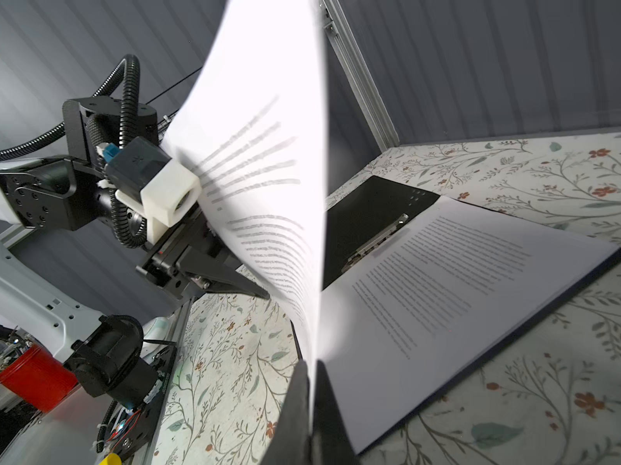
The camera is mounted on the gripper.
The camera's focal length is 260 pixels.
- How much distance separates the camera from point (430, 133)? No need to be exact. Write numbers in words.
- Six hundred sixty-eight millimetres.
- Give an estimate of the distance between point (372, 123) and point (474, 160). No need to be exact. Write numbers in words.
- Four hundred three millimetres.
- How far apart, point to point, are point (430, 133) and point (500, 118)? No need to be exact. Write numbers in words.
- One hundred ninety-two millimetres.
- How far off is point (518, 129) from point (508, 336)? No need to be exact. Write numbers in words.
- Four hundred twenty millimetres.
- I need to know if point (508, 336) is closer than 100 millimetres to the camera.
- No.
